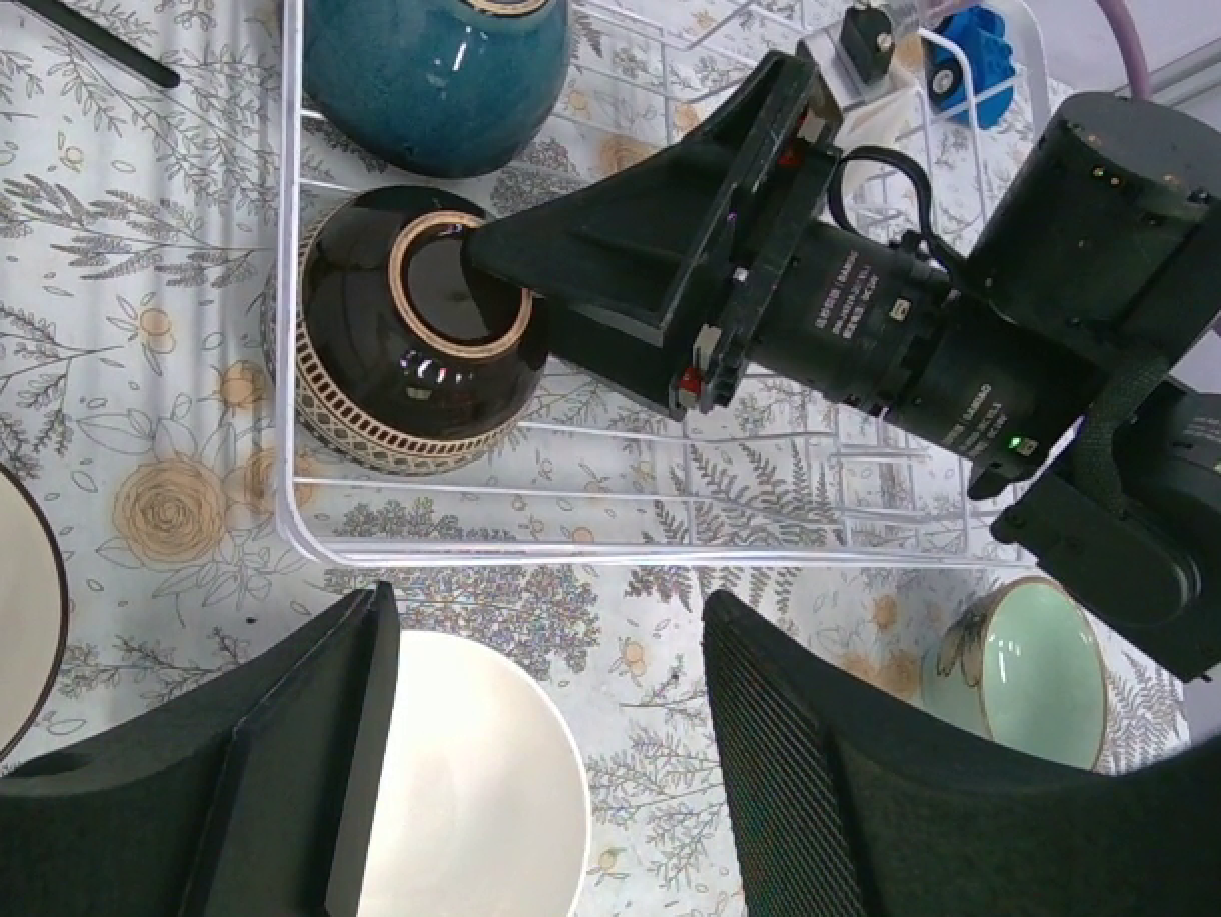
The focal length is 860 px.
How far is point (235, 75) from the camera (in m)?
0.353
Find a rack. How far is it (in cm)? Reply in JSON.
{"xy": [779, 481], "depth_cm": 47.7}
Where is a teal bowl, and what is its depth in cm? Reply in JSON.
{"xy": [431, 71], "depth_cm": 31.4}
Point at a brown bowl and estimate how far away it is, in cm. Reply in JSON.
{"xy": [419, 351], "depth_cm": 28.3}
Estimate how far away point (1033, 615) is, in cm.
49.4
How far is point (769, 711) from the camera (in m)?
0.100
